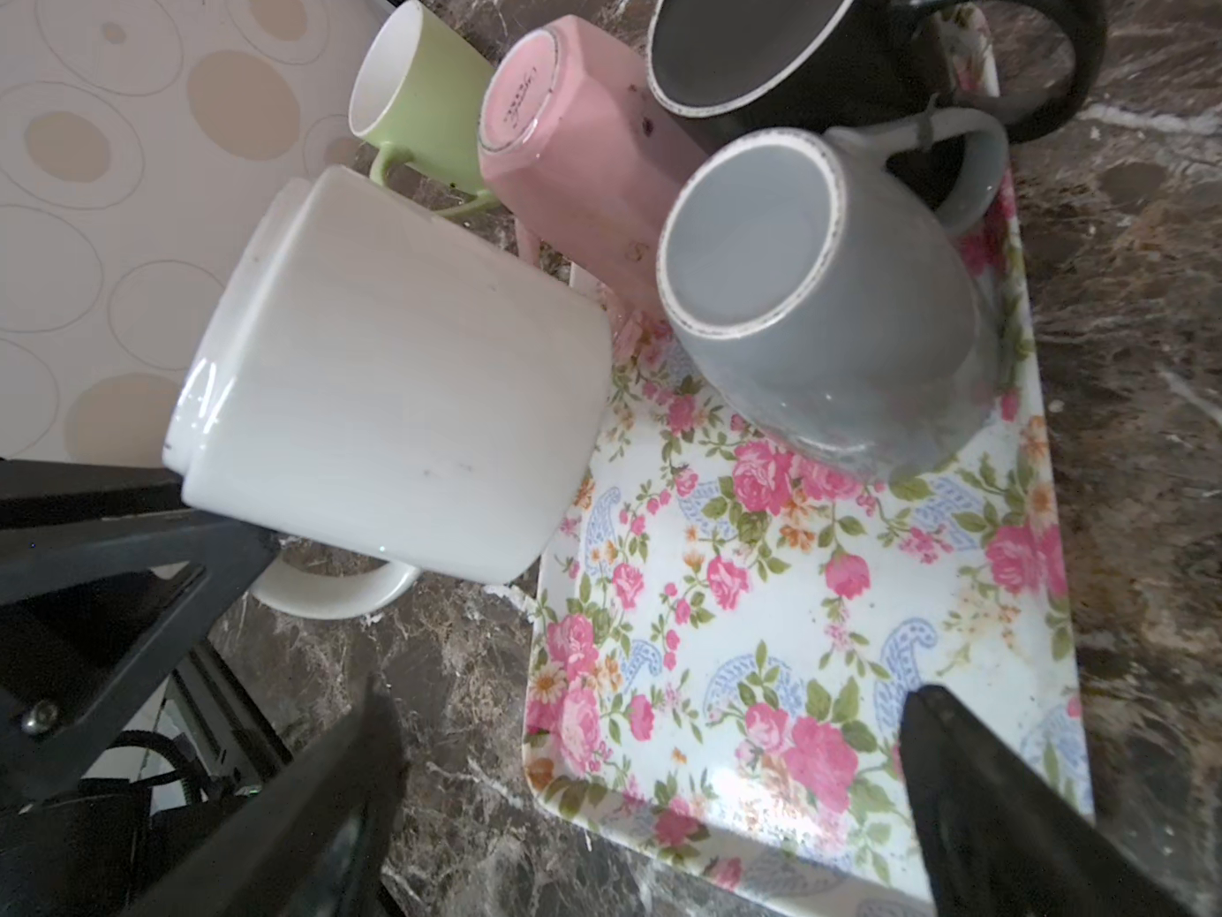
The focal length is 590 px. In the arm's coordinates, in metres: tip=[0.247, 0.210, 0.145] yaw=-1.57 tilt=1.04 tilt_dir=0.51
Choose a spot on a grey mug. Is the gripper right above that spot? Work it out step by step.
Grey mug: pixel (818, 296)
Going straight down, the gripper lands at: (915, 677)
Gap right in the picture: about 0.024 m, after correcting for the viewing angle (in raw pixels, the point is left of the landing spot)
Gap up in the picture: about 0.075 m
Picture right, in the arm's axes = (cos(yaw), sin(yaw)) = (cos(-1.57), sin(-1.57)) = (0.001, -1.000)
Picture up, in the arm's axes = (-sin(yaw), cos(yaw)) = (1.000, 0.001)
Move = gap right * picture right + gap up * picture up = 0.024 * (0.001, -1.000) + 0.075 * (1.000, 0.001) = (0.075, -0.024) m
Goal = tip + move = (0.247, 0.210) + (0.075, -0.024) = (0.322, 0.186) m
Distance to move = sqrt(0.075^2 + (-0.024)^2) = 0.079 m
Lined up (within 0.02 m)? 0.079 >= 0.02, so no
